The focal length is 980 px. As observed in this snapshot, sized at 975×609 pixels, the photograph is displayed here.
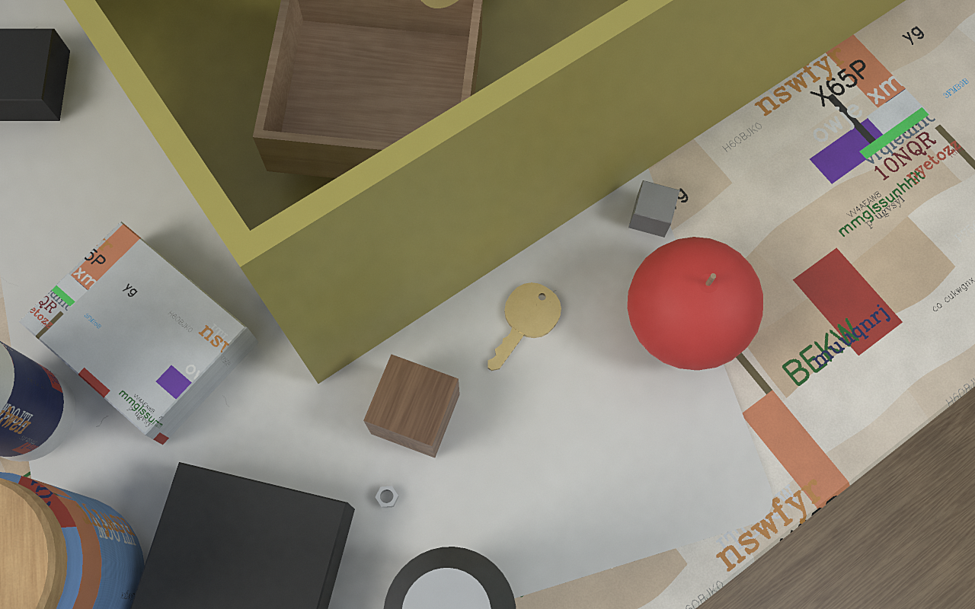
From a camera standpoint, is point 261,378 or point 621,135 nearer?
point 621,135

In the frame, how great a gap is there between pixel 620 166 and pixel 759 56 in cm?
8.7

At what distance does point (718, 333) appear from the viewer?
1.467 ft

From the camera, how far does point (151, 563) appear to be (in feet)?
1.428

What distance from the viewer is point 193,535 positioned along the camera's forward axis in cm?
43.9

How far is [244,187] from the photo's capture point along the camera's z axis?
20.54 inches

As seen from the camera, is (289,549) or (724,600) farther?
(724,600)

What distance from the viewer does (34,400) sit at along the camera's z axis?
0.441 meters

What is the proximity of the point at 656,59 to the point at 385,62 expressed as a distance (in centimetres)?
16.8

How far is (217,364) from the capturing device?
1.547ft

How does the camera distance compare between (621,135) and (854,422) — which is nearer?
(621,135)

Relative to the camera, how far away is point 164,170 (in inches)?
20.78

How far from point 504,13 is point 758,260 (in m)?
0.200

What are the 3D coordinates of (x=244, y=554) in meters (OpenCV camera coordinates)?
(-0.109, 0.112, 0.437)

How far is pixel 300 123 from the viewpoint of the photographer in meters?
0.502

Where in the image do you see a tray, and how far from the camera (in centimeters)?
(360,78), 51.2 centimeters

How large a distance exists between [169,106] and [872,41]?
0.398m

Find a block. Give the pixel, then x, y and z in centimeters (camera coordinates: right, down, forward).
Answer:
(412, 406), at (-3.5, 4.7, 45.4)

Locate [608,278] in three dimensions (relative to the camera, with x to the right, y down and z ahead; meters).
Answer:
(0.063, -0.014, 0.511)
